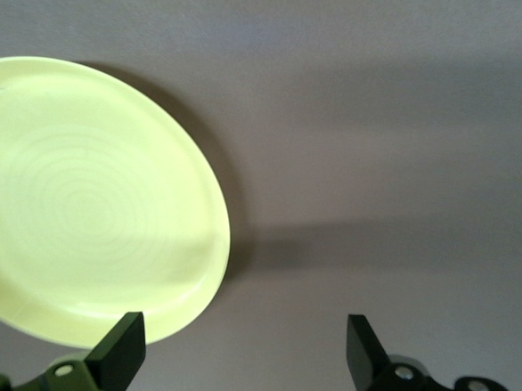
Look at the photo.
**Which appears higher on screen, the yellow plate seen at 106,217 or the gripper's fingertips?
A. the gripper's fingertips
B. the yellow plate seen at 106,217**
B.

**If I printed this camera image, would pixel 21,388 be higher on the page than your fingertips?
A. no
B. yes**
A.

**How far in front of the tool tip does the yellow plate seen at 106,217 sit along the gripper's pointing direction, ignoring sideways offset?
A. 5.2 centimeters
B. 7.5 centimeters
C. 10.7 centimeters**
A.

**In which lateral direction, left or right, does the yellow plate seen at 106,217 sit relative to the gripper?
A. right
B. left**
B.

